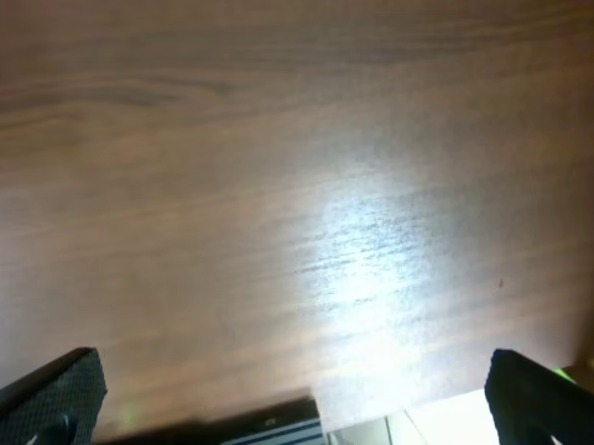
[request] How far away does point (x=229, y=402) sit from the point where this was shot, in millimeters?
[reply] I'd estimate 395 mm.
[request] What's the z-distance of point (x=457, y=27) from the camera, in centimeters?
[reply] Close to 26.6 cm.
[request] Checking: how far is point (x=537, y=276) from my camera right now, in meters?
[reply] 0.399 m, roughly.
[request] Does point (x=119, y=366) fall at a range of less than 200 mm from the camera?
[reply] No.
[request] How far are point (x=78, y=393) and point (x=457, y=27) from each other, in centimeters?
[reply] Best guess: 29.0 cm.
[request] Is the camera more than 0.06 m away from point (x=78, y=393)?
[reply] Yes.
